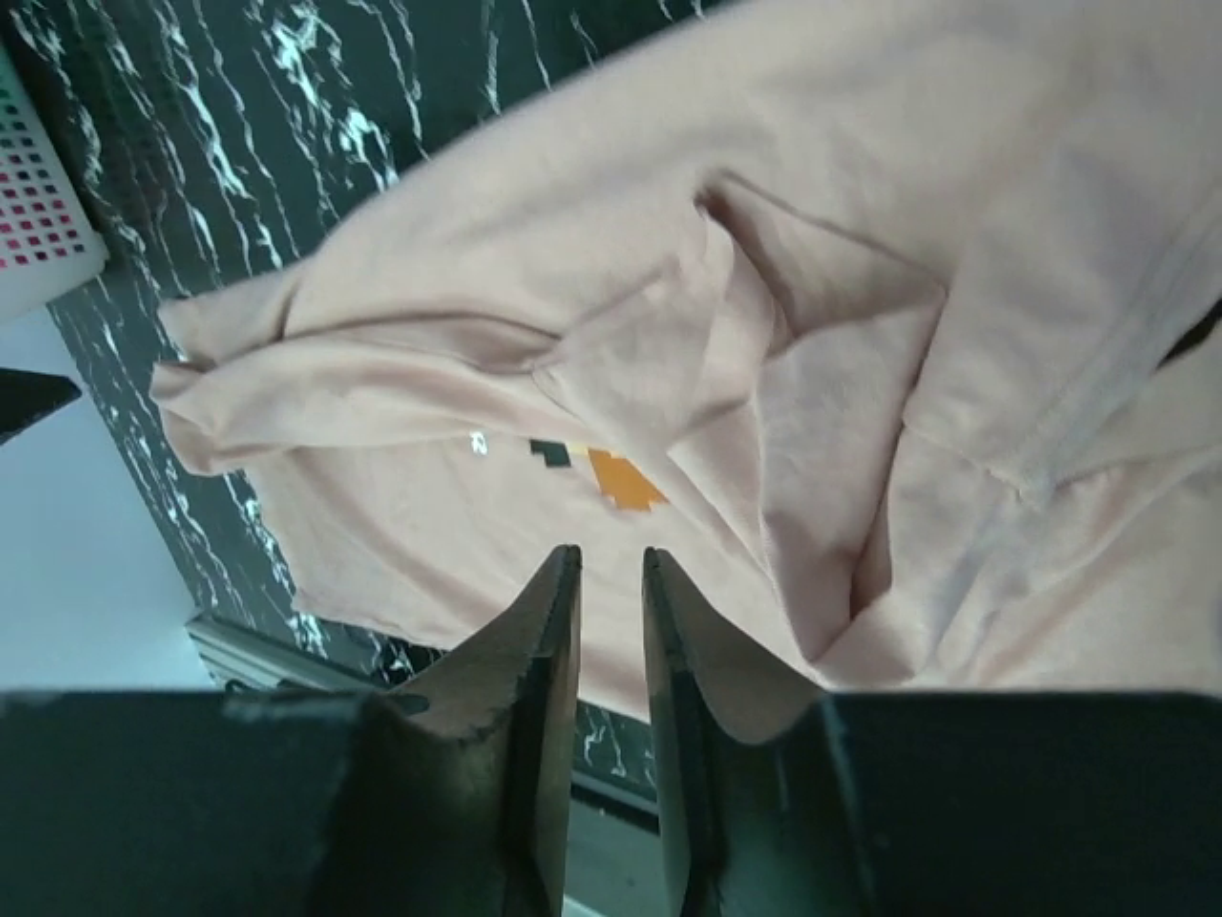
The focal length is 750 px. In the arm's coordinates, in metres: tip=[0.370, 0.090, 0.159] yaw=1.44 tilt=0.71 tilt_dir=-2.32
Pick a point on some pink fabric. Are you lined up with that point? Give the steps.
Pink fabric: at (858, 287)
Where the gripper would land, going straight down: (802, 406)
Gap right in the image ≈ -0.001 m
Gap up in the image ≈ 0.026 m
Image right, in the arm's axes = (cos(yaw), sin(yaw)) = (cos(1.44), sin(1.44)) = (0.130, 0.991)
Image up, in the arm's axes = (-sin(yaw), cos(yaw)) = (-0.991, 0.130)
Move = gap right · image right + gap up · image up = -0.001 · (0.130, 0.991) + 0.026 · (-0.991, 0.130) = (-0.026, 0.002) m
Goal = tip + move = (0.370, 0.090) + (-0.026, 0.002) = (0.344, 0.092) m
Distance to move = √((-0.026)² + 0.002²) = 0.026 m
Lined up (within 0.02 m)? 0.026 ≥ 0.02, so no
